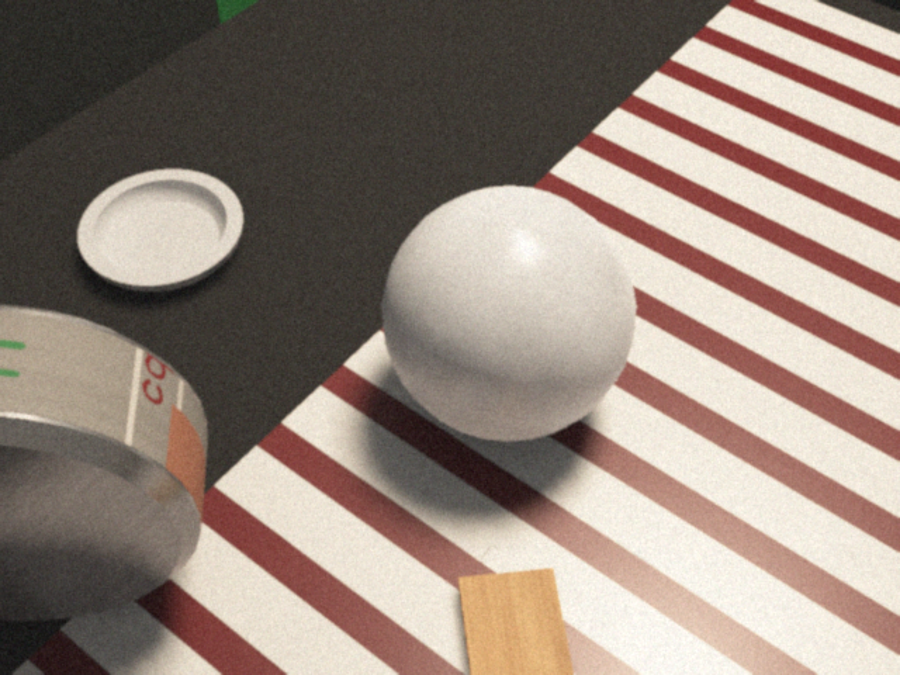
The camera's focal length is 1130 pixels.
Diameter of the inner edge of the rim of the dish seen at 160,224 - 4 centimetres
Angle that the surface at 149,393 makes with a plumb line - 32°
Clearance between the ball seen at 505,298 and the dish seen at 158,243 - 7 centimetres
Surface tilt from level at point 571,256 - 25°
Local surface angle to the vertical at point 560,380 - 15°
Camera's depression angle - 51°
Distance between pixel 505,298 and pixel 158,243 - 14 centimetres
